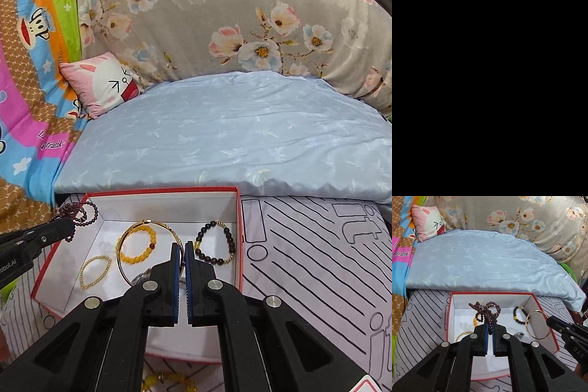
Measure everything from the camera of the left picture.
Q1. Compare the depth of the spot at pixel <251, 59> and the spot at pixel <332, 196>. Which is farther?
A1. the spot at pixel <251, 59>

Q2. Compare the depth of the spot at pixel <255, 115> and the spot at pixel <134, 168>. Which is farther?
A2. the spot at pixel <255, 115>

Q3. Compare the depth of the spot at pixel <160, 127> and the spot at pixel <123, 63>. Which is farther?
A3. the spot at pixel <123, 63>

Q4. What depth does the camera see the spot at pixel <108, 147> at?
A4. 42.7 centimeters

